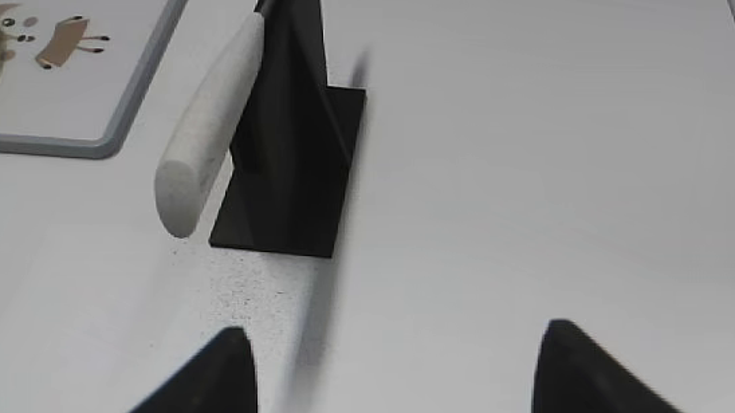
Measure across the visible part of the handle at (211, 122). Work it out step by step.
Real size ≈ 2.1 cm
Endpoints: (185, 111), (233, 131)
Size in the image = √((233 − 185)² + (131 − 111)²) = 52 px
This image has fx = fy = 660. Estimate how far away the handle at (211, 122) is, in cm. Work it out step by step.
Distance = focal length × real size ÷ size in the image = 660 × 2.1 ÷ 52 = 26.7 cm
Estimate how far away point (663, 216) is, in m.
0.433
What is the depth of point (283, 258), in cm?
41.0
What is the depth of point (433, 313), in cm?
38.8
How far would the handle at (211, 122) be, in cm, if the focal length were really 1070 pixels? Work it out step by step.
Distance = focal length × real size ÷ size in the image = 1070 × 2.1 ÷ 52 = 43.2 cm
